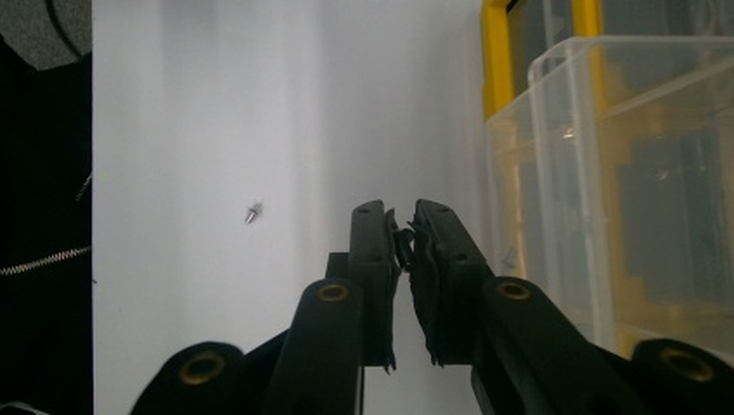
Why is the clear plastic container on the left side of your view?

It's on the right, not the left.

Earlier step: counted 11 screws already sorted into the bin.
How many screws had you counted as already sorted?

11 screws

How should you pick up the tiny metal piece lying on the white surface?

Line up your fingertips with it, lower them close to the surface and close them gently so it doesn't slip away.

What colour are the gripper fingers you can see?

The gripper fingers are black.

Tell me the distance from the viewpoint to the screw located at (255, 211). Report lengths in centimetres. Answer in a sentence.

I'd say 29.4 centimeters.

